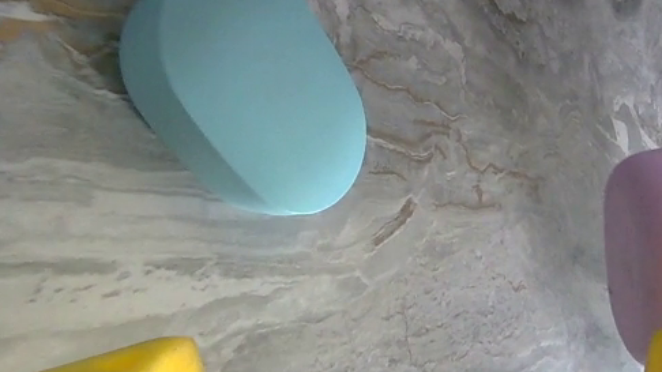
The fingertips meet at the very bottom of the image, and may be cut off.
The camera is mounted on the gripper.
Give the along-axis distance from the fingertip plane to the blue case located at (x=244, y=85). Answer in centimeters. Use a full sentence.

The forward distance from the fingertips along the approach axis to the blue case located at (x=244, y=85) is 3.3 cm.

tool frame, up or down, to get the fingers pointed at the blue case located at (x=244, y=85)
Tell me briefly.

You'd move up.

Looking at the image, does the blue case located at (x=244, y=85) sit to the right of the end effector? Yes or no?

no

